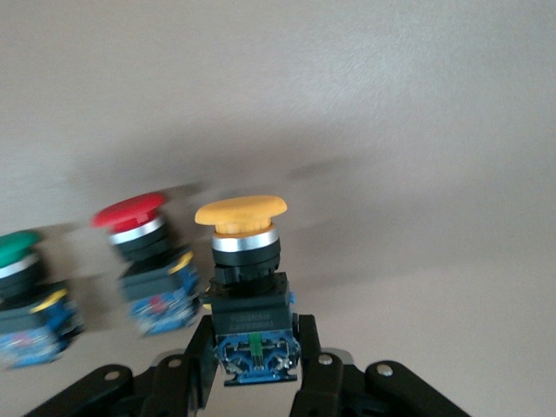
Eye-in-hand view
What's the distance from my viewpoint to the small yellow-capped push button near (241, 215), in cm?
13.9 cm.

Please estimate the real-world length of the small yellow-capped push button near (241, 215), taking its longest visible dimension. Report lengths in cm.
3.5 cm.

